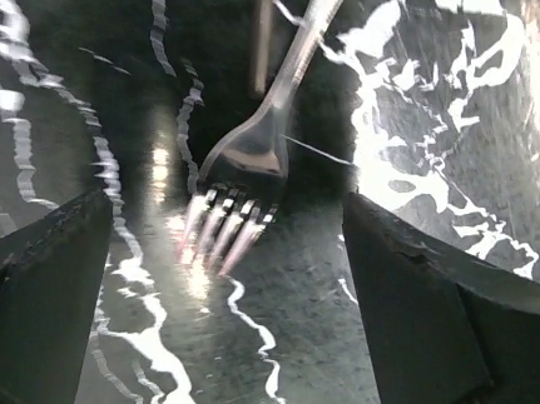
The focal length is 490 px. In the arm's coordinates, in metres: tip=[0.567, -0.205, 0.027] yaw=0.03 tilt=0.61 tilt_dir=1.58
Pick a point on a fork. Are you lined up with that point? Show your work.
Fork: at (243, 171)
Spot straight below the gripper: (229, 191)
Offset right in the picture ≈ 0.004 m
Offset up in the picture ≈ 0.007 m
Picture right, in the arm's axes = (cos(yaw), sin(yaw)) = (cos(0.03), sin(0.03)) = (1.000, 0.030)
Picture up, in the arm's axes = (-sin(yaw), cos(yaw)) = (-0.030, 1.000)
Move = offset right * picture right + offset up * picture up = 0.004 * (1.000, 0.030) + 0.007 * (-0.030, 1.000) = (0.004, 0.007) m
Goal = tip + move = (0.567, -0.205) + (0.004, 0.007) = (0.571, -0.198) m
Distance to move = sqrt(0.004^2 + 0.007^2) = 0.008 m
Lined up (within 0.02 m)? 0.008 < 0.02, so yes
